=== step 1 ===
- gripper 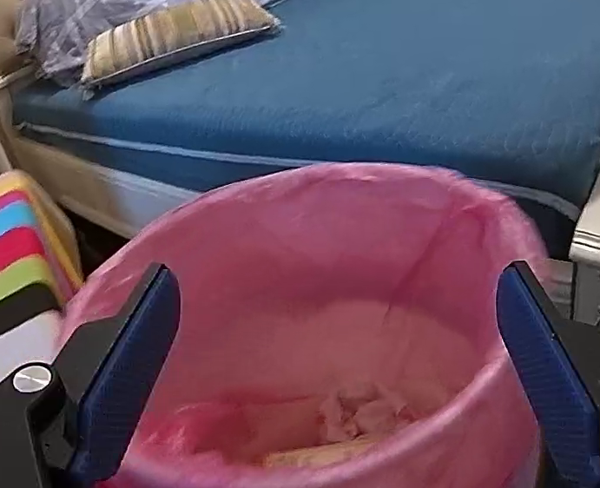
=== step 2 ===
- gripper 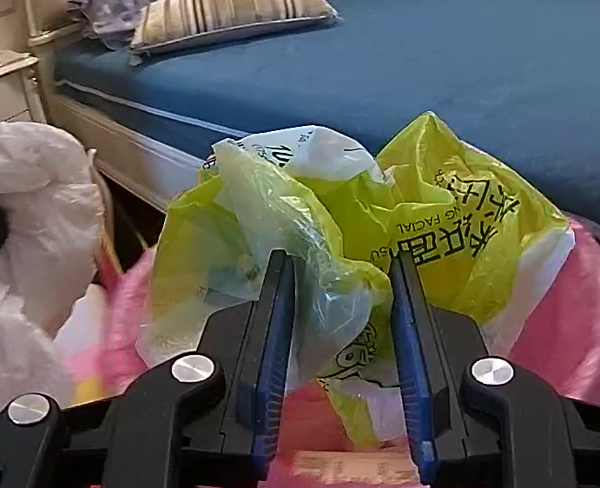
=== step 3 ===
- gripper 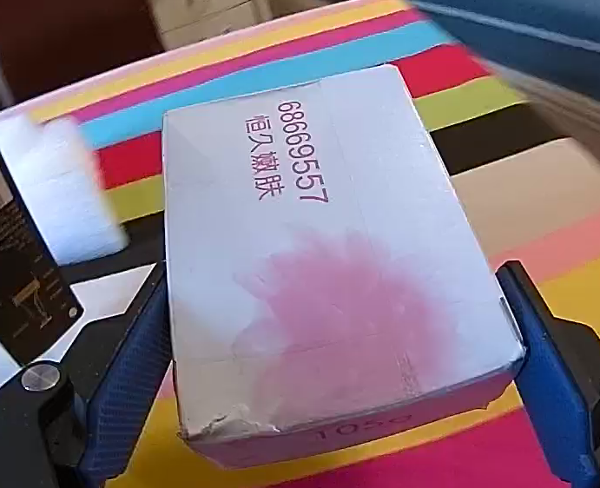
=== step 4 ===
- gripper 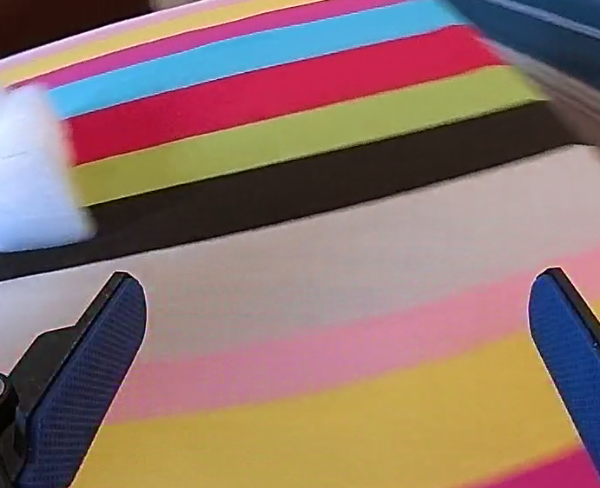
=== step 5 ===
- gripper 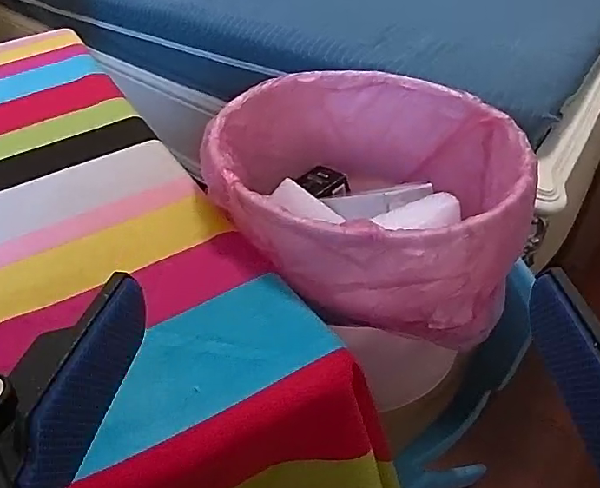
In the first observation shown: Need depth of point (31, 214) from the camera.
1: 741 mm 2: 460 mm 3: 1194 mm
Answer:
2: 460 mm
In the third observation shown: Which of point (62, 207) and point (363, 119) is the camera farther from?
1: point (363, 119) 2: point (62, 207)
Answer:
2: point (62, 207)
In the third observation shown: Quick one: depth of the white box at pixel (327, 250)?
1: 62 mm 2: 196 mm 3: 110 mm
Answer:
3: 110 mm
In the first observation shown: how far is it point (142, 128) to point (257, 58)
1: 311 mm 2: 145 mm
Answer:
1: 311 mm
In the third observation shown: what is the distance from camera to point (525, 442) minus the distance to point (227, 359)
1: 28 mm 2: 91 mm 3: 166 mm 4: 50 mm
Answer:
4: 50 mm
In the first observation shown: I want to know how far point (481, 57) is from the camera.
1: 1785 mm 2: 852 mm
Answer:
2: 852 mm
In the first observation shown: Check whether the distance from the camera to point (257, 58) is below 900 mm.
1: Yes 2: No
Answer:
2: No
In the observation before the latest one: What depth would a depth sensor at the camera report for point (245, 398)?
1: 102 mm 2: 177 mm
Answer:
2: 177 mm
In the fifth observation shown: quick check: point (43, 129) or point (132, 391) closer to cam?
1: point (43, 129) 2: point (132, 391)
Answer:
2: point (132, 391)
